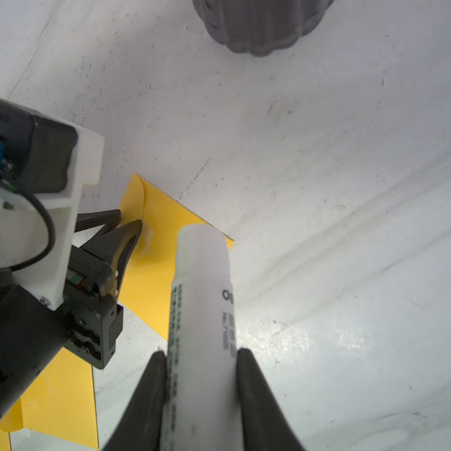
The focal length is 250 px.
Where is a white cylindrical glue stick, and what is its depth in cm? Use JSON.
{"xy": [202, 409], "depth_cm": 6.8}
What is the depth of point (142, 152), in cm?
23.5
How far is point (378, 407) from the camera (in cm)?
19.0
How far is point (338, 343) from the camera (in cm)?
19.5
